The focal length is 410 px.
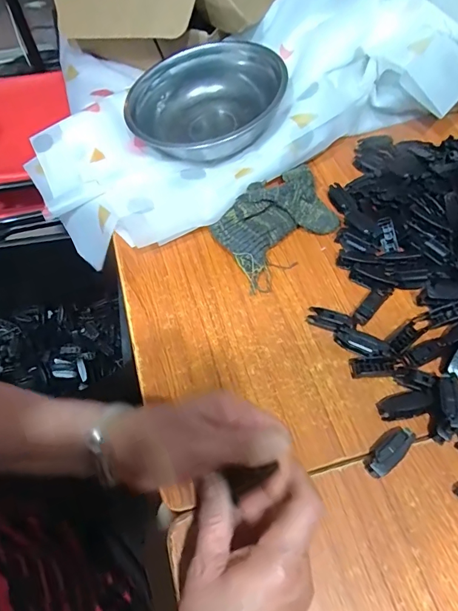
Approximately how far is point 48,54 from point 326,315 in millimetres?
1667

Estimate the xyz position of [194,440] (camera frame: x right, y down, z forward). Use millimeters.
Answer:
(-22, 85, 266)

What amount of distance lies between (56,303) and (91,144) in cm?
54.7

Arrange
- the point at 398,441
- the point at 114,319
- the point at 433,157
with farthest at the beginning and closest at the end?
the point at 114,319
the point at 433,157
the point at 398,441

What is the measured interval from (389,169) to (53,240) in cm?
64.5

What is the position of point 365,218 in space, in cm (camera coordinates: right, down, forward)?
(15.0, -9.6, 45.6)

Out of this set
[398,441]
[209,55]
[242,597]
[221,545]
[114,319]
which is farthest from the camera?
[114,319]

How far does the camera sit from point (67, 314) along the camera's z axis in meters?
1.009

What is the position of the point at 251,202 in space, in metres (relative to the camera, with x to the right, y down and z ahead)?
(0.025, -0.116, 0.463)

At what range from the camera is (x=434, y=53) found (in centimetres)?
50.0

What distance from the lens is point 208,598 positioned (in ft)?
0.795

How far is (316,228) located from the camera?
476mm

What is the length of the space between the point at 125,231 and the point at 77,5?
1.201ft

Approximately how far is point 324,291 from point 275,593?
0.286m

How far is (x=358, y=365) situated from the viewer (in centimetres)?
39.1

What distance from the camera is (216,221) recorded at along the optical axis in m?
0.472

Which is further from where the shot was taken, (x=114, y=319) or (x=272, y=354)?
(x=114, y=319)

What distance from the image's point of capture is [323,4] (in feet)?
1.785

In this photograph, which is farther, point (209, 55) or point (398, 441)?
point (209, 55)

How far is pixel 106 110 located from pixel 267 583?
1.837ft

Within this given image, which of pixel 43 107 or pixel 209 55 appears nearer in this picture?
pixel 209 55

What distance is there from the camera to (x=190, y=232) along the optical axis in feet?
1.568

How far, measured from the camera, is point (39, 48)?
1.489 metres
